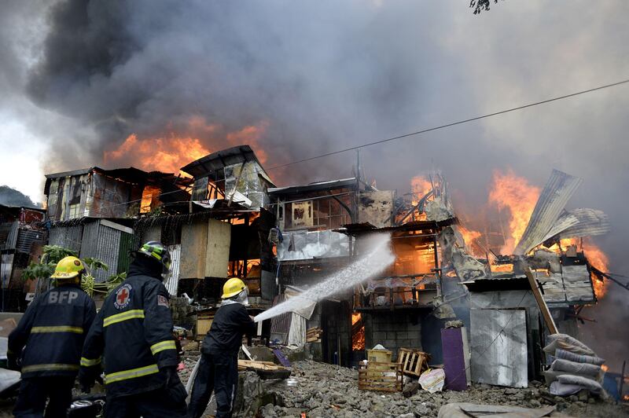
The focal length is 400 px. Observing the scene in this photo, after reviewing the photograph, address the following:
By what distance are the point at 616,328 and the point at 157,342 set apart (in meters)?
24.5

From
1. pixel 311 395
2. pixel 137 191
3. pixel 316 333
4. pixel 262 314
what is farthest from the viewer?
pixel 137 191

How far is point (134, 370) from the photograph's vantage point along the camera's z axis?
3785 mm

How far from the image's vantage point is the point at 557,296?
18.0m

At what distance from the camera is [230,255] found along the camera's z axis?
85.3 feet

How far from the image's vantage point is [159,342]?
147 inches

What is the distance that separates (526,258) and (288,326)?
12.6 m

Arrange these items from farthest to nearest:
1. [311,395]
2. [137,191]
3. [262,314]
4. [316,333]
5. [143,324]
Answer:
[137,191]
[316,333]
[262,314]
[311,395]
[143,324]

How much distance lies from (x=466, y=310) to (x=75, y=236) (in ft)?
72.6

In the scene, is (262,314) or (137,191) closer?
(262,314)

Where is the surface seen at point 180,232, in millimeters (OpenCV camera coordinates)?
(-8057, 1394, 24156)

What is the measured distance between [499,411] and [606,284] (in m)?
19.8

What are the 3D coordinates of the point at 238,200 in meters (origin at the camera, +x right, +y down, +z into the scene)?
(-4.78, -0.52, 25.30)

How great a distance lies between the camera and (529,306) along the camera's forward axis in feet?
39.9

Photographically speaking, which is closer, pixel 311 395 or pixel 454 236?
pixel 311 395

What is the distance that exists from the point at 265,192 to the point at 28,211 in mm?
18614

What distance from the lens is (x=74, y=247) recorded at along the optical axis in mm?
23781

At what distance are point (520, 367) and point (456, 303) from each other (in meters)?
7.37

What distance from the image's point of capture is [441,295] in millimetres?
18234

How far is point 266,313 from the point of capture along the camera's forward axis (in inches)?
552

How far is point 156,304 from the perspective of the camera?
3930mm

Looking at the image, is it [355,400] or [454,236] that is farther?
[454,236]

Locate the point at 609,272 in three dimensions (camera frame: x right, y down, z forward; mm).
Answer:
(16356, 3506, 22266)
